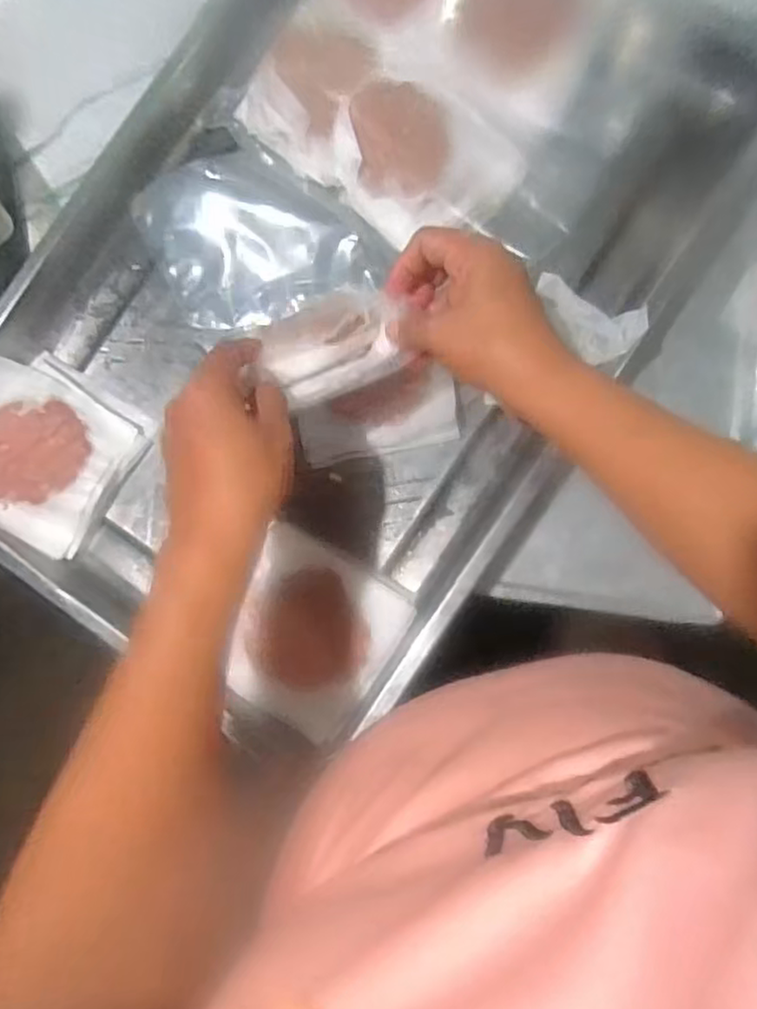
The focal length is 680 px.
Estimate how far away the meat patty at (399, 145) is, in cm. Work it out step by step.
Endpoints: (399, 81), (399, 196)
Actual span ≈ 8.2 cm
Span in pixels = 196 − 81 = 115 px
Distance = focal length × actual span ÷ span in pixels = 680 × 8.2 ÷ 115 = 48.5 cm
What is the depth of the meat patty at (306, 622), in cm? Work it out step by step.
Endpoints: (308, 567), (308, 692)
Actual span ≈ 8.7 cm
Span in pixels = 692 − 567 = 125 px
Distance = focal length × actual span ÷ span in pixels = 680 × 8.7 ÷ 125 = 47.3 cm
